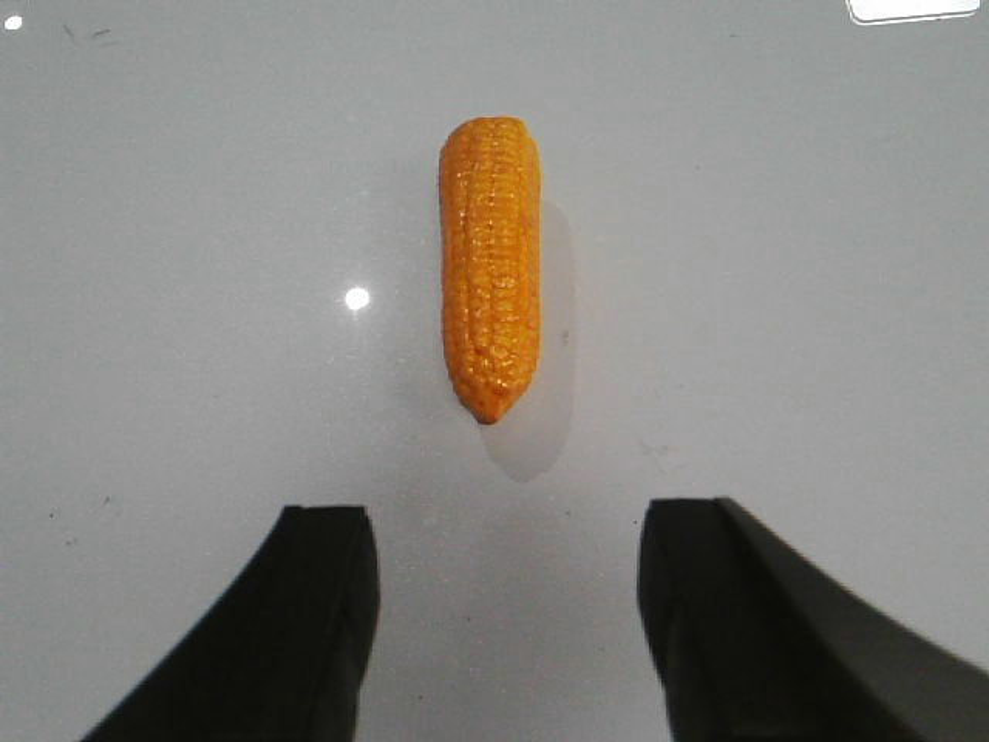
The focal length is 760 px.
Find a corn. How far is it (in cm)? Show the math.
Location: (489, 158)
Edge pixels: (489, 118), (489, 422)
Apparent span = 422 - 118 = 304 px
True span ≈ 12.9 cm
Depth = focal length · true span / apparent span = 760 · 12.9 / 304 = 32.2 cm
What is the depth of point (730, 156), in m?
0.355
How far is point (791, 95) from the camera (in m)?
0.366
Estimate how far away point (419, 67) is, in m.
0.400
